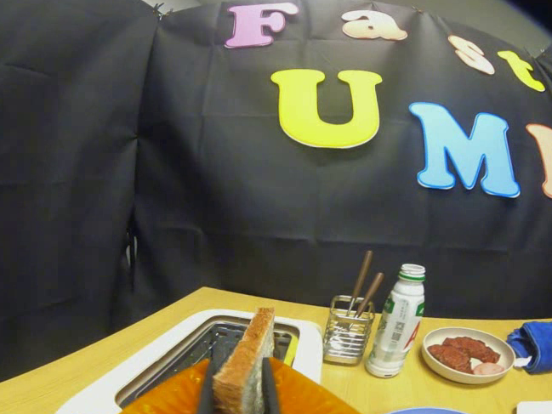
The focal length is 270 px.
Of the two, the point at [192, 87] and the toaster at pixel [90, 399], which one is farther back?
point at [192, 87]
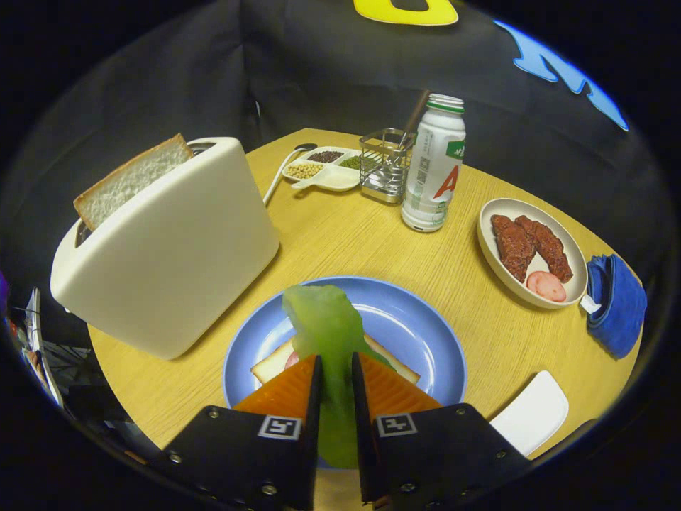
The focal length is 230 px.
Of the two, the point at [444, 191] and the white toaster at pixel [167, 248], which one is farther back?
point at [444, 191]
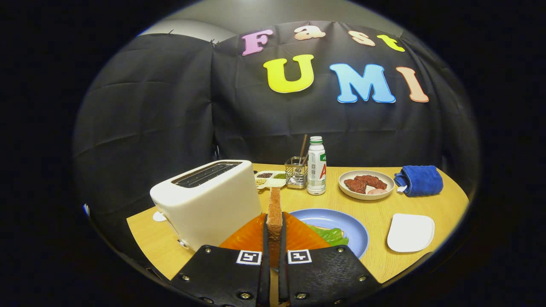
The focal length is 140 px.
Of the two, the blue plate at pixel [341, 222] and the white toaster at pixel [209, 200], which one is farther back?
blue plate
